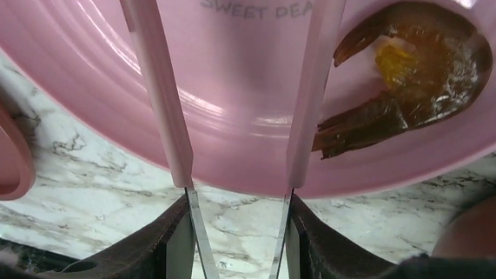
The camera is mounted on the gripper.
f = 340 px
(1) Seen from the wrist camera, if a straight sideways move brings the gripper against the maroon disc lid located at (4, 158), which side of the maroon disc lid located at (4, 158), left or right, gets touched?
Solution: right
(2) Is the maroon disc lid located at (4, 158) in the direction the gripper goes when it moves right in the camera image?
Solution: no
